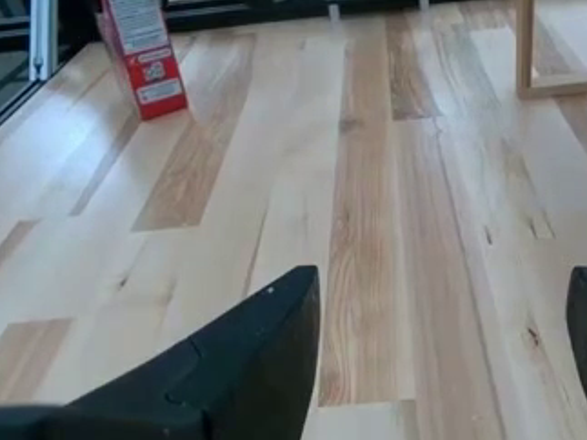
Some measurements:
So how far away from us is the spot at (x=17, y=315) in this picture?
About 375 mm.
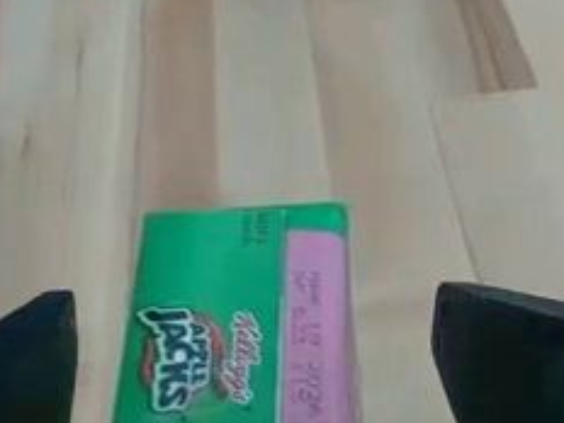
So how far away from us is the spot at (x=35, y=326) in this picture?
About 89 mm.
